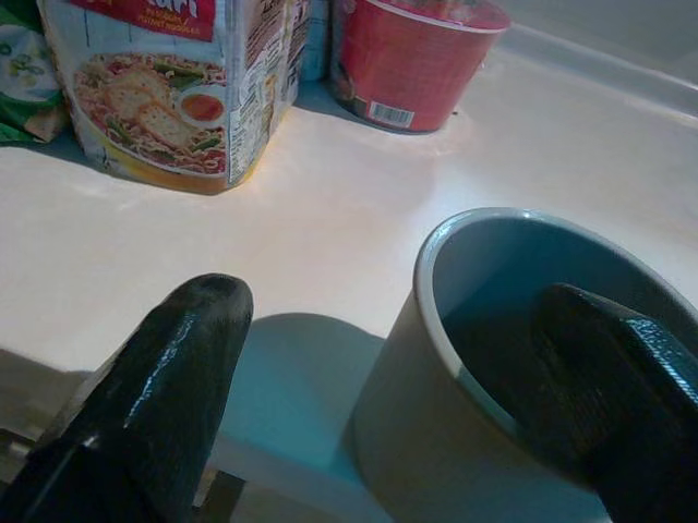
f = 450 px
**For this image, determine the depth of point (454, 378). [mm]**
~87 mm

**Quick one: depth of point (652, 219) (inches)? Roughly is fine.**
~13 in

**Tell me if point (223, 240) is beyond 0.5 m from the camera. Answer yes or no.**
no

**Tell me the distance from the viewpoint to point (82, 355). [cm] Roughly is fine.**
~16 cm

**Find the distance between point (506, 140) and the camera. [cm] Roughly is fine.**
~36 cm

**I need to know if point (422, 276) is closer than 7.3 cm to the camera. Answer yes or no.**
no

